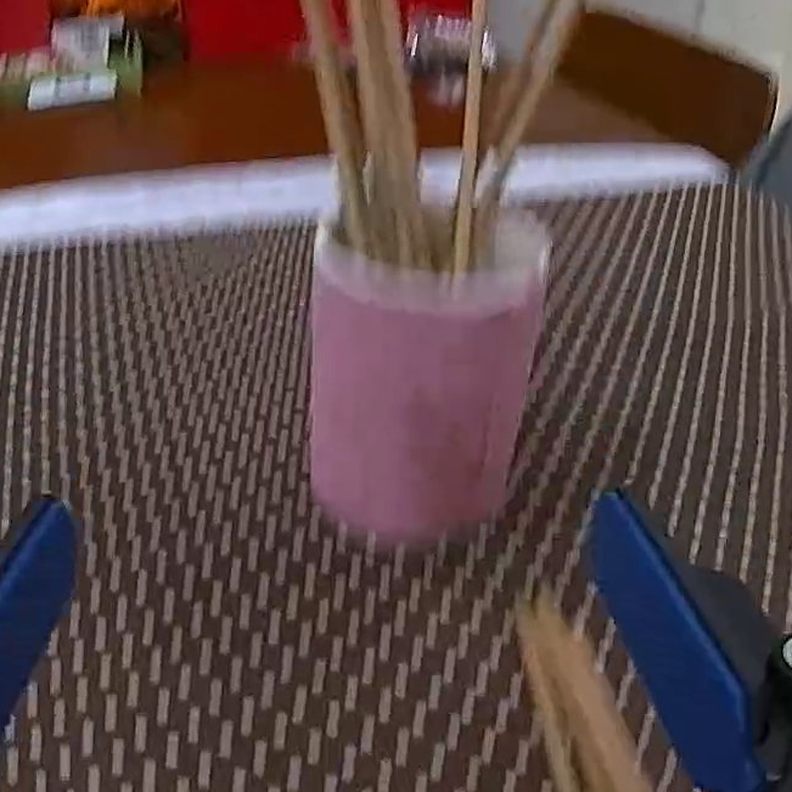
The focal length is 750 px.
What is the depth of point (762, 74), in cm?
76.0
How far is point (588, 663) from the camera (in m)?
0.221
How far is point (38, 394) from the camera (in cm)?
33.5
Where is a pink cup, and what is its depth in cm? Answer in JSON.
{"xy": [421, 363], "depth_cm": 22.9}
